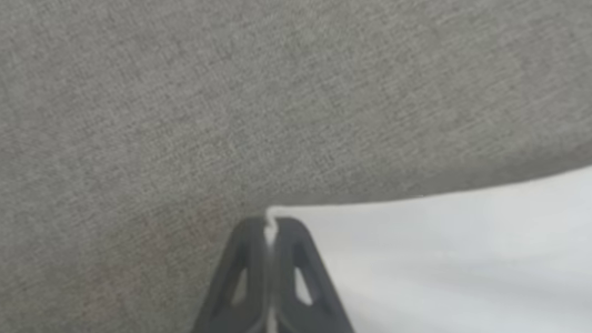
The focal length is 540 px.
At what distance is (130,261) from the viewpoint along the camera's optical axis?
12.5 centimetres

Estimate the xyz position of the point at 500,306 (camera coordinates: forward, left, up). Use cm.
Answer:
(13.4, -5.0, -3.5)

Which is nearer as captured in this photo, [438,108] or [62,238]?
[62,238]

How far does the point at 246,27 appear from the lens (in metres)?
0.141

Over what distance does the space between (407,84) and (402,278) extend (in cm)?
5.0

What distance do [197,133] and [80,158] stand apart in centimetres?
2.8

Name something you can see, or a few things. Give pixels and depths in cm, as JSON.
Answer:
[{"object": "white sleeve", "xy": [527, 302], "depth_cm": 13.5}]

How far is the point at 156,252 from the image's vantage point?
127 mm

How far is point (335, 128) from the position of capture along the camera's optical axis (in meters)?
0.140

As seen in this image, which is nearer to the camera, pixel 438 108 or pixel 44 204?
pixel 44 204

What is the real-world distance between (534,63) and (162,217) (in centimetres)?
10.8

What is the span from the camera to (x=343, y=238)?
0.134 meters

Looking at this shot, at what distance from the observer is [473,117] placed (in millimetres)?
148

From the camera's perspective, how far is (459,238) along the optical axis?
0.138 metres

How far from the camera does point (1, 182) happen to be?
0.123 meters

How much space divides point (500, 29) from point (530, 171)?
4.0 centimetres

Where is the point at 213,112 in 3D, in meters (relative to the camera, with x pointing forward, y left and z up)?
(0.135, 0.020, 0.013)
